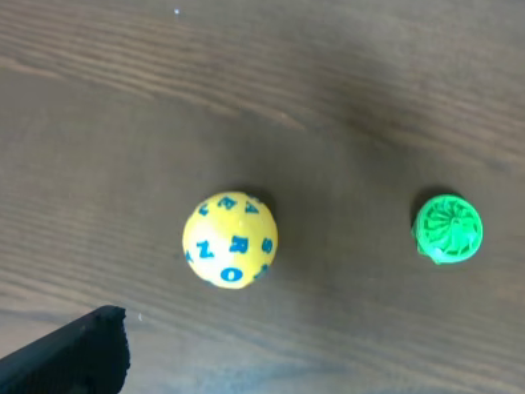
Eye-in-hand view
(1) width of the green disc?
1: 5.0 cm
2: 16.5 cm
3: 9.1 cm
4: 30.1 cm
Solution: 1
(2) How far does the green disc lie from the point of view of this shot?
1: 32.7 cm
2: 7.4 cm
3: 12.1 cm
4: 19.9 cm
Solution: 1
